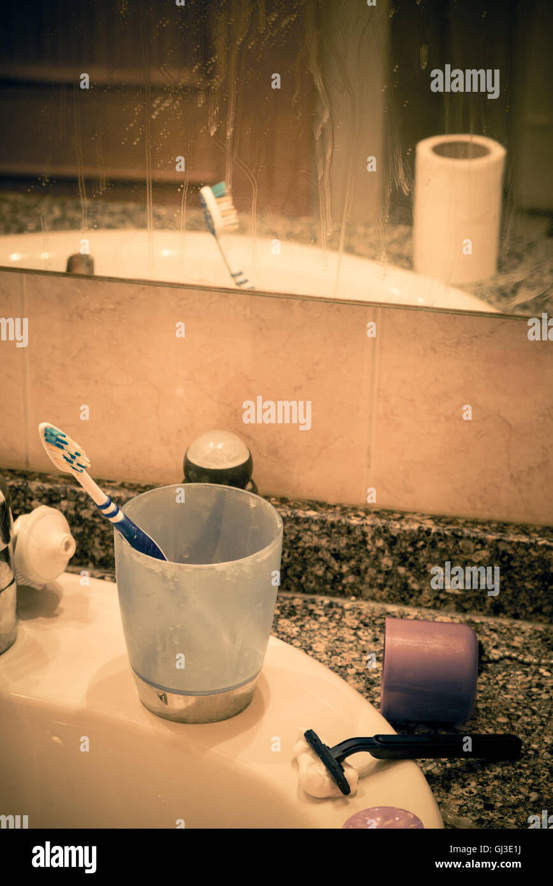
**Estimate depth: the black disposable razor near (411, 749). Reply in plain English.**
The z-distance from the camera to the black disposable razor near (411, 749) is 57.3cm.

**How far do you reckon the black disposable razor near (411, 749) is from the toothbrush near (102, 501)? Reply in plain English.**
As the crow flies, the black disposable razor near (411, 749) to the toothbrush near (102, 501) is 18.6cm.

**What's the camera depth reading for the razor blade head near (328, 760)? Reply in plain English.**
The range from the camera to the razor blade head near (328, 760) is 55.7cm.

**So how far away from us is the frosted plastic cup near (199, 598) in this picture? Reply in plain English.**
In this image, the depth of the frosted plastic cup near (199, 598) is roughly 55.0cm.

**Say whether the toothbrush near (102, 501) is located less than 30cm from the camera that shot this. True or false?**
False

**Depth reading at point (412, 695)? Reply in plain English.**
From where the picture was taken, point (412, 695) is about 62.5cm away.

